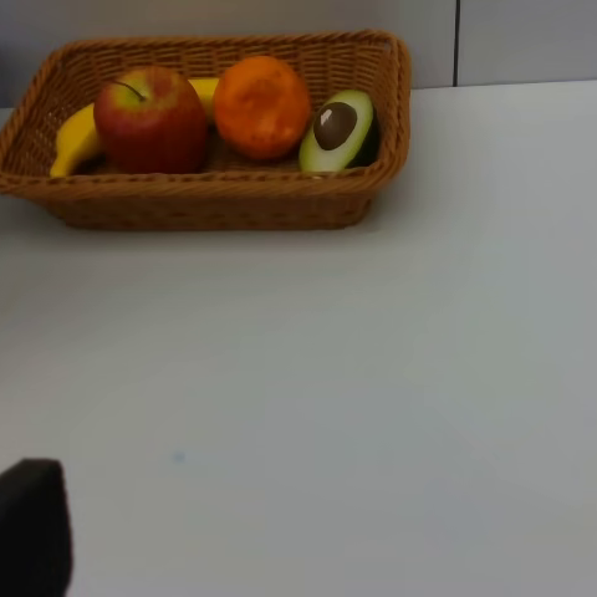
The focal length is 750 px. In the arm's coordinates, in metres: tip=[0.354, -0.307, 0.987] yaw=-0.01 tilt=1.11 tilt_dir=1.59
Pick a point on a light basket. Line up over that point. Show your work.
Light basket: at (209, 203)
Spot straight below the gripper: below the picture
Error right in the picture ~ -0.106 m
Error up in the picture ~ 0.337 m
Picture right, in the arm's axes = (cos(yaw), sin(yaw)) = (cos(-0.01), sin(-0.01)) = (1.000, -0.010)
Picture up, in the arm's axes = (-sin(yaw), cos(yaw)) = (0.010, 1.000)
Move = error right * picture right + error up * picture up = -0.106 * (1.000, -0.010) + 0.337 * (0.010, 1.000) = (-0.103, 0.338) m
New position = tip + move = (0.354, -0.307) + (-0.103, 0.338) = (0.251, 0.031) m
Distance to move = sqrt((-0.103)**2 + 0.338**2) = 0.353 m
Lined up already (within 0.02 m)? 0.353 >= 0.02, so no
